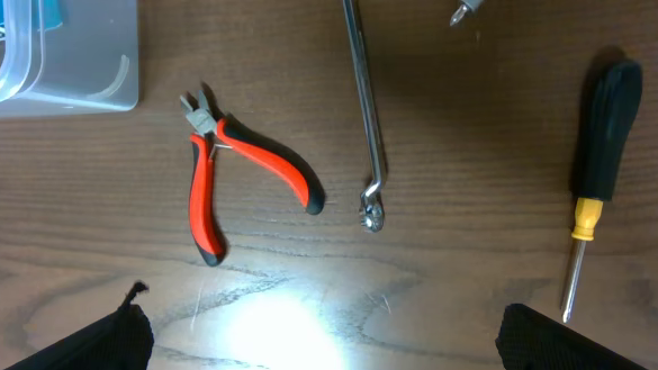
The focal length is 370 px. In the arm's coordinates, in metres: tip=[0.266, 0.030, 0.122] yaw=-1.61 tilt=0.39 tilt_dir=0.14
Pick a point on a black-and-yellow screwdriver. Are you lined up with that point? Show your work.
Black-and-yellow screwdriver: at (613, 105)
Going straight down, the gripper lands at: (338, 247)
Gap right in the picture ≈ 0.147 m
Gap up in the picture ≈ 0.083 m
Picture right, in the arm's axes = (cos(yaw), sin(yaw)) = (cos(-1.61), sin(-1.61)) = (-0.039, -0.999)
Picture up, in the arm's axes = (-sin(yaw), cos(yaw)) = (0.999, -0.039)
Move = gap right × picture right + gap up × picture up = 0.147 × (-0.039, -0.999) + 0.083 × (0.999, -0.039) = (0.077, -0.150) m
New position = tip + move = (0.266, 0.030) + (0.077, -0.150) = (0.343, -0.120) m
Distance to move = √(0.077² + (-0.150)²) = 0.169 m
Lined up (within 0.02 m)? 0.169 ≥ 0.02, so no
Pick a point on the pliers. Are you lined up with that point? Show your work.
Pliers: at (269, 153)
Going straight down, the gripper lands at: (338, 247)
Gap right in the picture ≈ -0.041 m
Gap up in the picture ≈ 0.057 m
Picture right, in the arm's axes = (cos(yaw), sin(yaw)) = (cos(-1.61), sin(-1.61)) = (-0.039, -0.999)
Picture up, in the arm's axes = (-sin(yaw), cos(yaw)) = (0.999, -0.039)
Move = gap right × picture right + gap up × picture up = -0.041 × (-0.039, -0.999) + 0.057 × (0.999, -0.039) = (0.059, 0.039) m
New position = tip + move = (0.266, 0.030) + (0.059, 0.039) = (0.325, 0.069) m
Distance to move = √(0.059² + 0.039²) = 0.071 m
Lined up (within 0.02 m)? 0.071 ≥ 0.02, so no
